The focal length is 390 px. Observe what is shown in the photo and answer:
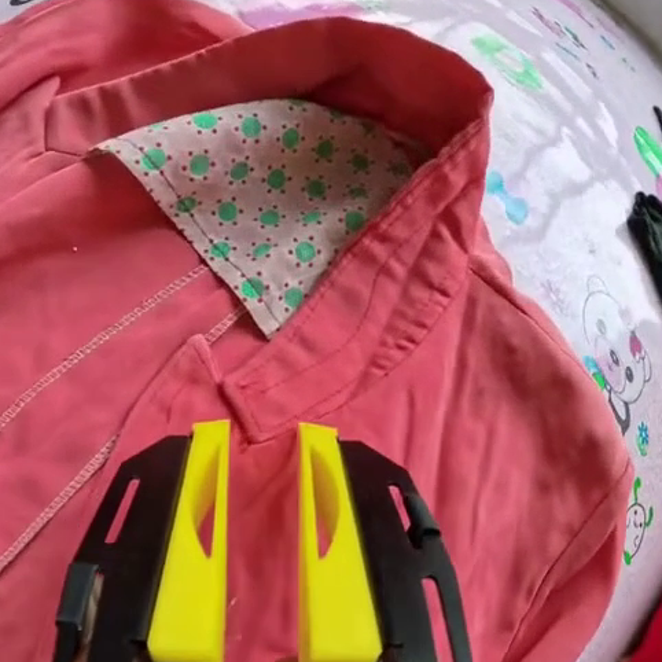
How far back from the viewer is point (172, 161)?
0.157 meters

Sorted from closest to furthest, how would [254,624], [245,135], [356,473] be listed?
[356,473] → [254,624] → [245,135]

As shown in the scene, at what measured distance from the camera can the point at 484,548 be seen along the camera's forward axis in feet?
0.552

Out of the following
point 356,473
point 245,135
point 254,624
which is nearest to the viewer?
point 356,473

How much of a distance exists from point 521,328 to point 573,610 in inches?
6.09

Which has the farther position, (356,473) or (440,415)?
(440,415)

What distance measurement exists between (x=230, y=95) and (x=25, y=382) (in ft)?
0.539

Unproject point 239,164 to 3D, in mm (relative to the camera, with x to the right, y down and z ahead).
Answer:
(-40, -81, 175)

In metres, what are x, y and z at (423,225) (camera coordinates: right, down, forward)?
(0.048, -0.054, 0.198)

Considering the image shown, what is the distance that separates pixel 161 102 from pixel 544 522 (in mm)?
284

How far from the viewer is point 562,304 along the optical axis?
248 mm

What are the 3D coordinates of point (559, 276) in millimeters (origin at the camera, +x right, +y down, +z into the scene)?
(161, -45, 255)

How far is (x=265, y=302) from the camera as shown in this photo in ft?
0.593

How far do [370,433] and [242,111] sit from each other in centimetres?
16.0

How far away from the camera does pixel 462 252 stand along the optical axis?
0.204 metres

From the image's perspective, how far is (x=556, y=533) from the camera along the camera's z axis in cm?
17.3

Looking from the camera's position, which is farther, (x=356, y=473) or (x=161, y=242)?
(x=161, y=242)

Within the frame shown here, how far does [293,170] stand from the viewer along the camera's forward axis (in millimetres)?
190

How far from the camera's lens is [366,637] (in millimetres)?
53

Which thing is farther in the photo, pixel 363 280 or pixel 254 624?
pixel 363 280

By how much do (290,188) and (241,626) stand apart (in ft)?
0.678

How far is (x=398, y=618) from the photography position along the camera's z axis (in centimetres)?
5.7

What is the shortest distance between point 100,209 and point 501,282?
0.208 meters
